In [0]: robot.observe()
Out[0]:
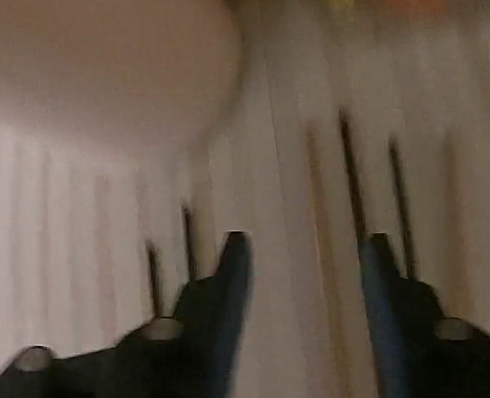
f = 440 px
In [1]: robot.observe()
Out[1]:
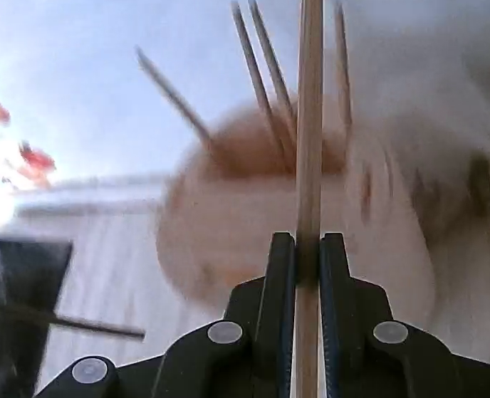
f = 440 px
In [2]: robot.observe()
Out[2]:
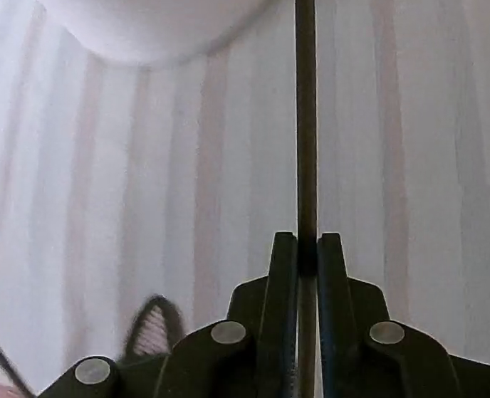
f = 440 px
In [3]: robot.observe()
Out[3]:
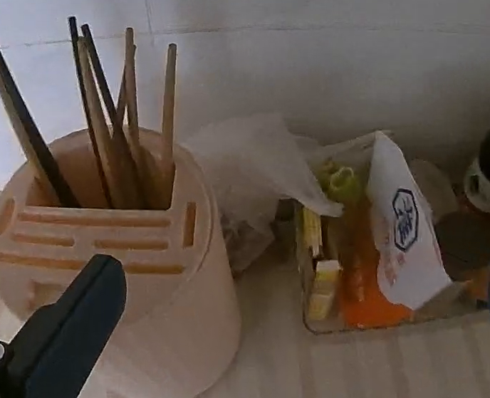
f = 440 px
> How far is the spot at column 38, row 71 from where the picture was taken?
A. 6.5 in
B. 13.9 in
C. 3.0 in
B
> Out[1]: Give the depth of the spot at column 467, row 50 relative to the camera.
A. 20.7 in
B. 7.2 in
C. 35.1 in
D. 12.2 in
D
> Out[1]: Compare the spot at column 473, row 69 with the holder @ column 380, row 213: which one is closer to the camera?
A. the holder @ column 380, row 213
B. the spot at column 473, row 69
A
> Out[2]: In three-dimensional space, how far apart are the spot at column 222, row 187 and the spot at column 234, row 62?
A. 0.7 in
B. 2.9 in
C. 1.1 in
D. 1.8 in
B
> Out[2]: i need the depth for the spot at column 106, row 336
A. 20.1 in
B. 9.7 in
B
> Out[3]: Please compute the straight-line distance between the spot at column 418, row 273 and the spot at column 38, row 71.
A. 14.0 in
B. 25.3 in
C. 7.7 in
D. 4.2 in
A
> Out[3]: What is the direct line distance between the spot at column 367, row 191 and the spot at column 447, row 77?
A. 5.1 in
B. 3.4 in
A
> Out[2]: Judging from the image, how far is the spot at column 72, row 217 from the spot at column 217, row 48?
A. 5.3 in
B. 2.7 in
A
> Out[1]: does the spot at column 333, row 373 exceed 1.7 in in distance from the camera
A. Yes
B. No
A
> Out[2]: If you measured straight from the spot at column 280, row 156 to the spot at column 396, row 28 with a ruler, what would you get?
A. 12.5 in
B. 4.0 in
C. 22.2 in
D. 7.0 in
B
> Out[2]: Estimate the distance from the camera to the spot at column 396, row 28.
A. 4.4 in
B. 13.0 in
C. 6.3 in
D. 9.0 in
D
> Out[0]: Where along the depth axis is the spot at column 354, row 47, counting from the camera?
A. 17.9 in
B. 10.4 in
B
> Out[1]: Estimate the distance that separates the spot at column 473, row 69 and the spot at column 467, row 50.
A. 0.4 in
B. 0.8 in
B
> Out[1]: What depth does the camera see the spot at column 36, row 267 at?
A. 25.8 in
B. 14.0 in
A
